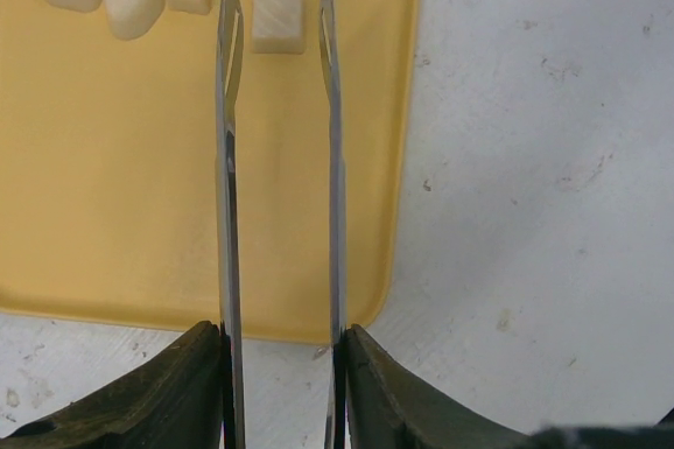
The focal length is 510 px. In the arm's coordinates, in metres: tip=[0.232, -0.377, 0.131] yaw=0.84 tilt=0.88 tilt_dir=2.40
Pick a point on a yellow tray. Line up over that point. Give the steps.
Yellow tray: at (83, 245)
Going straight down, the gripper lands at: (288, 306)
Error right in the image ≈ -0.107 m
Error up in the image ≈ 0.031 m
Image right, in the arm's axes = (cos(yaw), sin(yaw)) = (cos(0.84), sin(0.84)) = (0.667, 0.745)
Image up, in the arm's axes = (-sin(yaw), cos(yaw)) = (-0.745, 0.667)
Move = error right × image right + error up × image up = -0.107 × (0.667, 0.745) + 0.031 × (-0.745, 0.667) = (-0.094, -0.059) m
New position = tip + move = (0.232, -0.377) + (-0.094, -0.059) = (0.138, -0.436) m
Length of the move = √((-0.094)² + (-0.059)²) = 0.111 m
Lined up already (within 0.02 m)? 0.111 ≥ 0.02, so no
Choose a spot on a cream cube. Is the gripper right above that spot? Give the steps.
Cream cube: at (271, 23)
Going straight down, the gripper lands at: (288, 306)
Error right in the image ≈ -0.009 m
Error up in the image ≈ 0.137 m
Image right, in the arm's axes = (cos(yaw), sin(yaw)) = (cos(0.84), sin(0.84)) = (0.667, 0.745)
Image up, in the arm's axes = (-sin(yaw), cos(yaw)) = (-0.745, 0.667)
Move = error right × image right + error up × image up = -0.009 × (0.667, 0.745) + 0.137 × (-0.745, 0.667) = (-0.108, 0.085) m
New position = tip + move = (0.232, -0.377) + (-0.108, 0.085) = (0.124, -0.292) m
Length of the move = √((-0.108)² + 0.085²) = 0.137 m
Lined up (within 0.02 m)? 0.137 ≥ 0.02, so no
